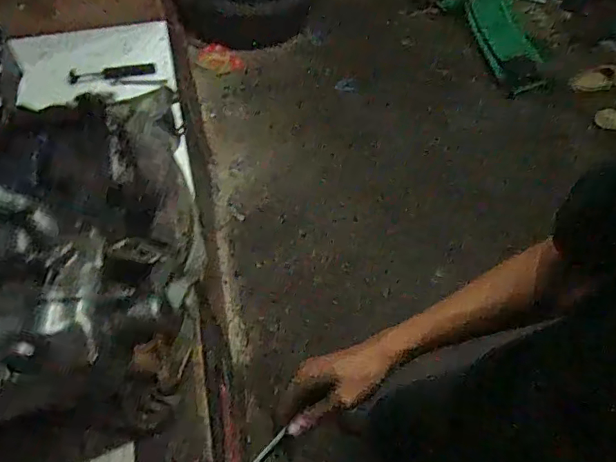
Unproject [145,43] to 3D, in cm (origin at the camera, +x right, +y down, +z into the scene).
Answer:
(-34.2, -39.5, 103.6)

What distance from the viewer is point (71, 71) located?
3.252 ft

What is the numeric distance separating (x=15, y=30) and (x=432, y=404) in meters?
1.072

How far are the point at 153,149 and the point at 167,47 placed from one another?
1.102ft

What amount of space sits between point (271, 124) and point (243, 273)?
581mm

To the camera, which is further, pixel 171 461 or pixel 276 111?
pixel 276 111

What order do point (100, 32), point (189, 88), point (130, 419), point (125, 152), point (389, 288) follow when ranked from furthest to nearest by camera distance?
point (189, 88)
point (389, 288)
point (100, 32)
point (125, 152)
point (130, 419)

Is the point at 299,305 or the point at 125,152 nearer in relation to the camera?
the point at 125,152

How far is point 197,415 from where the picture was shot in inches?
27.65

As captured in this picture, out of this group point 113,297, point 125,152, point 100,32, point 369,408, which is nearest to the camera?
point 369,408

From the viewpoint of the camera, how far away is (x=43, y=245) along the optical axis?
0.513 metres

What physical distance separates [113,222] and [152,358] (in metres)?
0.234

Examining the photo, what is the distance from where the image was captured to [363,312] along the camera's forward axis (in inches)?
59.05

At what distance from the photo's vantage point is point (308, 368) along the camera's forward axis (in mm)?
478

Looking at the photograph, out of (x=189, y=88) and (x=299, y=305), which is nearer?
(x=299, y=305)

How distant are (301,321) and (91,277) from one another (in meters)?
1.018

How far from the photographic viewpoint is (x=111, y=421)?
0.652 m

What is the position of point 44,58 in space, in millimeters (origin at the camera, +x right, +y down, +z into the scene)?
(-519, -339, 970)

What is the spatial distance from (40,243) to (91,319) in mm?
102

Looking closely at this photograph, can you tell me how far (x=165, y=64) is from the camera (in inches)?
40.64

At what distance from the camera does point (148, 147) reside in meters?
0.827

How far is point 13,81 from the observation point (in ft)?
2.382

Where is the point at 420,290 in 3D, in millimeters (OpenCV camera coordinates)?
(339, 179, 1467)
